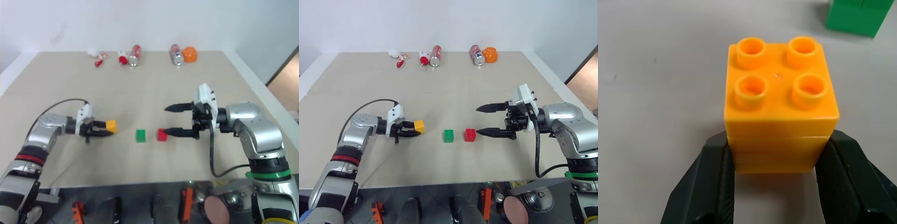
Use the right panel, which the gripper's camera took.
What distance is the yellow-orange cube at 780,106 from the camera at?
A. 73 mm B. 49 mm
A
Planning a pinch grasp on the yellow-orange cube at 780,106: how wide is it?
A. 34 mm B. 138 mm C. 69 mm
A
